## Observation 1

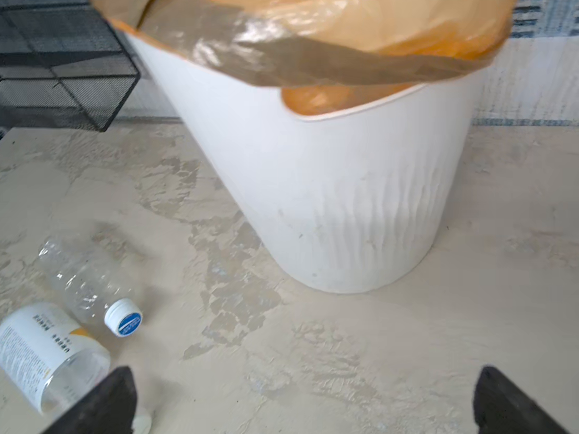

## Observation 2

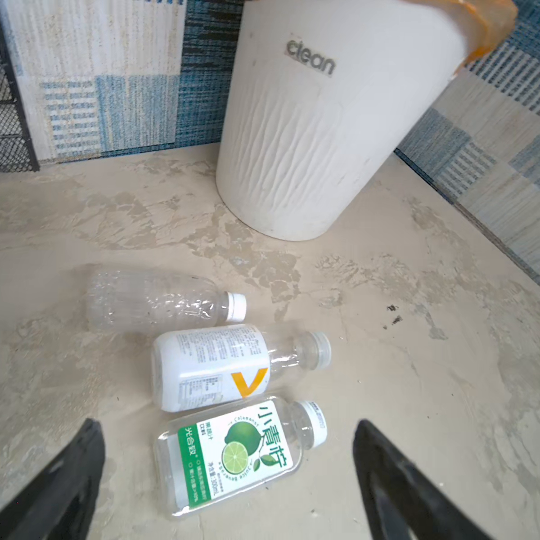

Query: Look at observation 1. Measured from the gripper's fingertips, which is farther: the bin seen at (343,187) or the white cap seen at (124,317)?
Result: the white cap
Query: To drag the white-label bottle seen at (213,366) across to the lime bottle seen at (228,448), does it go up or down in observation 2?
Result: down
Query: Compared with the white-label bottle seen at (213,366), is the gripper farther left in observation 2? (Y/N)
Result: N
